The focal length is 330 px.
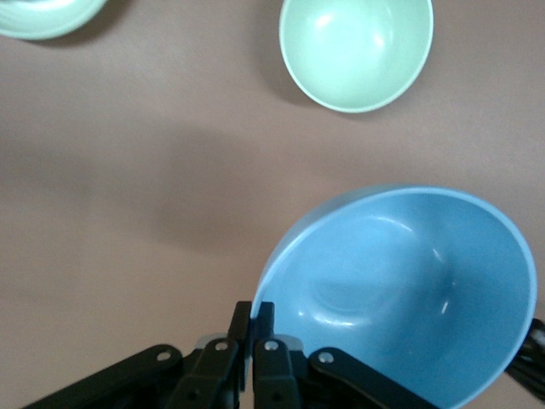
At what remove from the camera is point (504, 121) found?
36.4 centimetres

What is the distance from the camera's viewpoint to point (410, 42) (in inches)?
12.04

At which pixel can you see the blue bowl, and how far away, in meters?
[400,289], 0.191 meters

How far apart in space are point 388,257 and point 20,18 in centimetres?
39.7

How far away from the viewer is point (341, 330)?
197 mm

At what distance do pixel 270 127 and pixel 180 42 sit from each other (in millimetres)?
125

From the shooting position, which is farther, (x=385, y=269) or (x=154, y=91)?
(x=154, y=91)

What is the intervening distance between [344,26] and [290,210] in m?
0.199

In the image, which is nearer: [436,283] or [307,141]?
[436,283]

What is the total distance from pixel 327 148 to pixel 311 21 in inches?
5.01

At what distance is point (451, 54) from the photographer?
0.343 m

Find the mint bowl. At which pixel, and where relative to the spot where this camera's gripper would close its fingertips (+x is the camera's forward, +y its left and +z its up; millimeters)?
[355, 51], offset (166, -91, 220)

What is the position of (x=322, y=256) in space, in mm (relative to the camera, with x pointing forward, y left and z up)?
(184, -26, -27)

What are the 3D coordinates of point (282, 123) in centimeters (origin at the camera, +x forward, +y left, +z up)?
(36.0, -0.8, 9.3)

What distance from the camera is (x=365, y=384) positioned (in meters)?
0.097

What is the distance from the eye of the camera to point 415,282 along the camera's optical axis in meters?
0.188

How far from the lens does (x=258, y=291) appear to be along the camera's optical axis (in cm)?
14.3

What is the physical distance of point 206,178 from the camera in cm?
37.6

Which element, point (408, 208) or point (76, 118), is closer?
point (408, 208)
